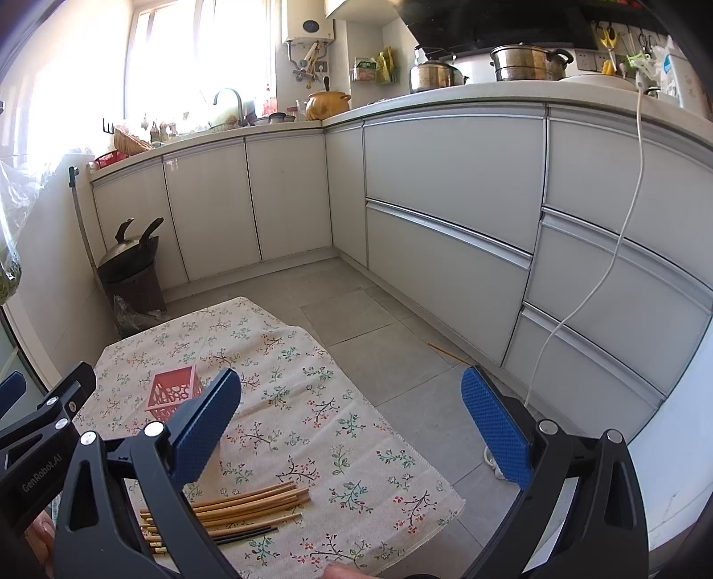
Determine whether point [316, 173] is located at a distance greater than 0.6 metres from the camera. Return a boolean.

True

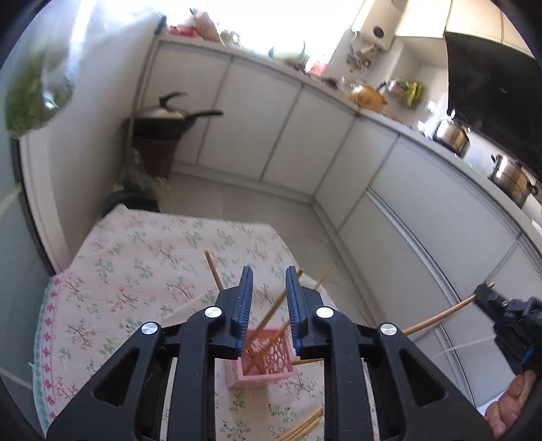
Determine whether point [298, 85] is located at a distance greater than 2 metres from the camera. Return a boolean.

False

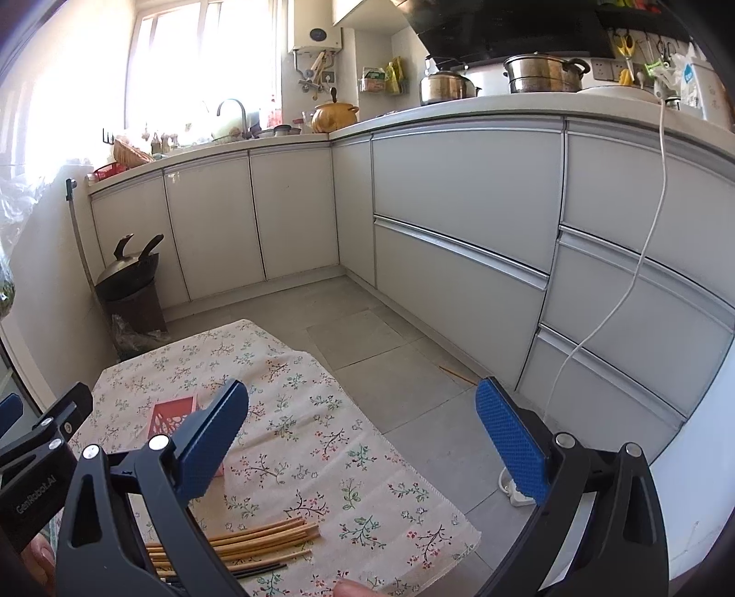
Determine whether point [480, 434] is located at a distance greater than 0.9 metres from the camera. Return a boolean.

False

